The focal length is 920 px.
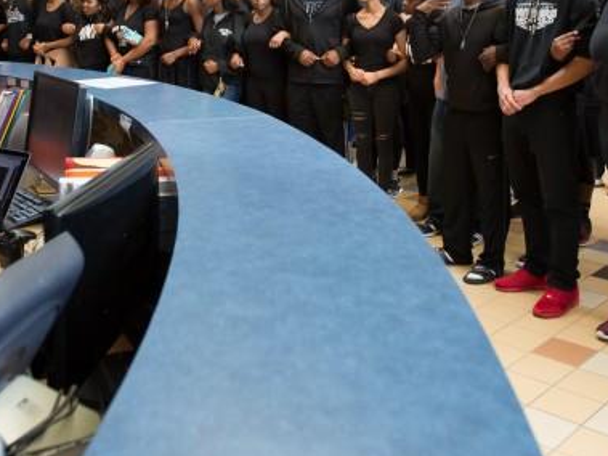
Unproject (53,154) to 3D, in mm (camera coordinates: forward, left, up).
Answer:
(3161, 860, 253)

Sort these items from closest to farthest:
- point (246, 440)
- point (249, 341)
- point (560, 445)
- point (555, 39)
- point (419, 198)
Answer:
1. point (246, 440)
2. point (249, 341)
3. point (560, 445)
4. point (555, 39)
5. point (419, 198)

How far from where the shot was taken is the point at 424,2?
528 cm

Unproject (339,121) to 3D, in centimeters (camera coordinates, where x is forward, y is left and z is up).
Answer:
(565, -22, 66)

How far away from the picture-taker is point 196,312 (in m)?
1.07

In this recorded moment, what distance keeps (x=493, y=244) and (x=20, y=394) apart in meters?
3.54

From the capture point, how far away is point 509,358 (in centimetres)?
347

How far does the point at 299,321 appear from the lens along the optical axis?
1046mm

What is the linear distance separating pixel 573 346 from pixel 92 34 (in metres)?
4.76

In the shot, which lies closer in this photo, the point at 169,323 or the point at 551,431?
the point at 169,323

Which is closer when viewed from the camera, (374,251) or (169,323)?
(169,323)

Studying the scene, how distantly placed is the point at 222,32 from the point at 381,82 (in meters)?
1.35

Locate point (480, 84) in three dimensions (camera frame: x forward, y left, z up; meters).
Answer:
(4.17, -0.81, 0.66)

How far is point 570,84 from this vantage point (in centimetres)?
363

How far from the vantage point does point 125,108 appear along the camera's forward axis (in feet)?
10.2

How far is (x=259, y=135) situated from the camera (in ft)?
7.92

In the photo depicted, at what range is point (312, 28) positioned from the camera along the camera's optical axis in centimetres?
548

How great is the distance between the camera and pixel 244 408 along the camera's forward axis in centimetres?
84

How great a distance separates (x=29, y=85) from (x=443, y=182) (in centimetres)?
202

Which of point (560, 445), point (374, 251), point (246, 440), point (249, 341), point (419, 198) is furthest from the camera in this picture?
point (419, 198)

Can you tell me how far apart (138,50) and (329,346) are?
6053mm

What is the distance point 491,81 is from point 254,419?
3.54 meters

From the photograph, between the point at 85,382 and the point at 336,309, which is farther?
the point at 85,382
